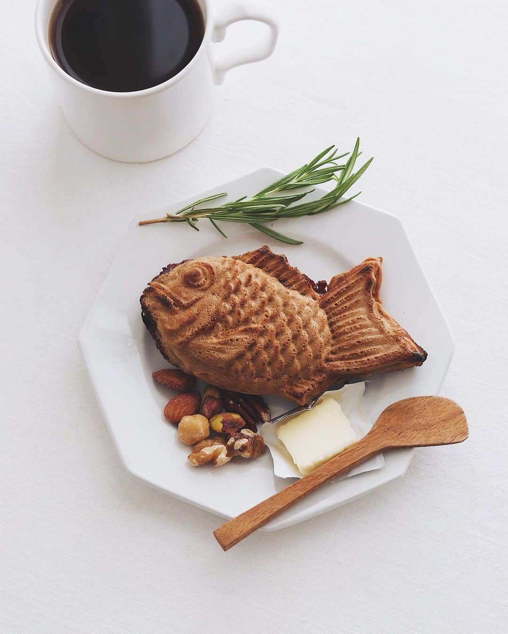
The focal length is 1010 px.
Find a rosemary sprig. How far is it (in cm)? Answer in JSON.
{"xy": [278, 197], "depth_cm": 57.3}
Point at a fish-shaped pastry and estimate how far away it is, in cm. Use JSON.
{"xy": [273, 325], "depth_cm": 54.6}
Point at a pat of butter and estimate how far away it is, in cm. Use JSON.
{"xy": [316, 435], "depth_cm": 55.4}
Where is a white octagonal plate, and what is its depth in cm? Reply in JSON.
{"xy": [318, 259], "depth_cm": 58.2}
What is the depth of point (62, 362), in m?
0.59
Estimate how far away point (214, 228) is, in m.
0.58
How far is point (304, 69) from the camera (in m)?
0.62
